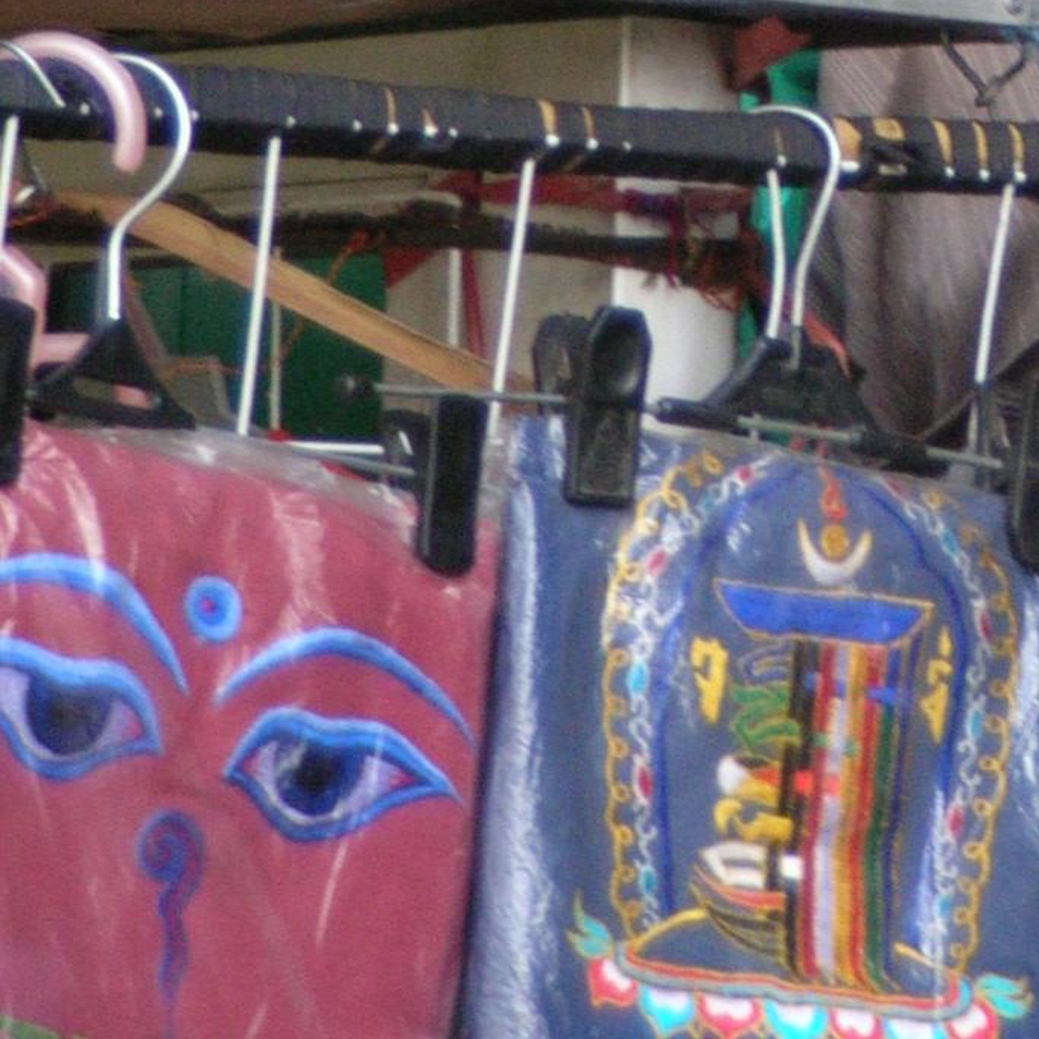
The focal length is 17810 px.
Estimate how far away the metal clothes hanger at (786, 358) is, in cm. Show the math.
Edges: (804, 117), (801, 438)
Real size ≈ 9.7 cm
Size in the image = √((804 - 801)² + (438 - 117)²) = 321 px
Distance = focal length · real size / size in the image = 17810 · 9.7 / 321 = 538.2 cm
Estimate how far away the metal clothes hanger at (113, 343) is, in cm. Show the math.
Edges: (113, 52), (111, 425)
Real size ≈ 11.1 cm
Size in the image = √((113 - 111)² + (425 - 52)²) = 373 px
Distance = focal length · real size / size in the image = 17810 · 11.1 / 373 = 530.0 cm
